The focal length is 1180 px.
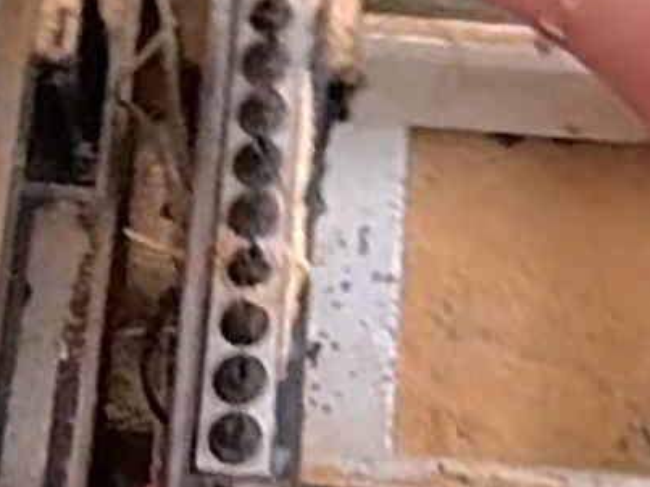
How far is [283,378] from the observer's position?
2.198 ft

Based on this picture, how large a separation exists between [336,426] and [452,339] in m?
0.193

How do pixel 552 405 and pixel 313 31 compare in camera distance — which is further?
pixel 552 405

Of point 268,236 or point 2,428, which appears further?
point 2,428

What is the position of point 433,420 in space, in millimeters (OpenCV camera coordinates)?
(129, 214, 1440)

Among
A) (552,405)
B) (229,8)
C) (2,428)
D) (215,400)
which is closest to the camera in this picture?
(215,400)

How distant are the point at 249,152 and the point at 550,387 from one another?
0.847m

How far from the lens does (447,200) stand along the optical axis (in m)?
1.487

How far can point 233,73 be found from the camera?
697 millimetres

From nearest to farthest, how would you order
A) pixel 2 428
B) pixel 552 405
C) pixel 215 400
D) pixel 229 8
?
1. pixel 215 400
2. pixel 229 8
3. pixel 2 428
4. pixel 552 405

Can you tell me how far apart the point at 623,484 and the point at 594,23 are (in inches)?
33.55

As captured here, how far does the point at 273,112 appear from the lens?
0.689 metres

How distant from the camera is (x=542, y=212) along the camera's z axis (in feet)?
4.927

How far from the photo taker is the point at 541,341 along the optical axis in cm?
149.4

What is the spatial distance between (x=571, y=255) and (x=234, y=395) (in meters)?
0.937

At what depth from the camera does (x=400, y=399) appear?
144.8cm

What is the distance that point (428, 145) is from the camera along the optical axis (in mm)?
1480

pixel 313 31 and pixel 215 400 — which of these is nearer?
pixel 215 400

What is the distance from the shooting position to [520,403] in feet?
4.692

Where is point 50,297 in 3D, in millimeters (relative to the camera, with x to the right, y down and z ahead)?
(-227, 44, 961)

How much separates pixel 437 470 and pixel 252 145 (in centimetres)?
58.6

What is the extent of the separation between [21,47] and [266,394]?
271 mm

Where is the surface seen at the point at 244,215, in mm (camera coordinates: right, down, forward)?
(-45, -16, 655)
